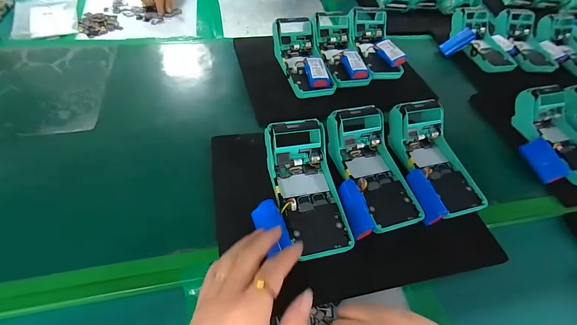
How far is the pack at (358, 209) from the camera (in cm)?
35.5
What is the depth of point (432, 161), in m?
0.383
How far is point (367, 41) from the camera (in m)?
0.565
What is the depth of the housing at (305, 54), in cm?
52.8
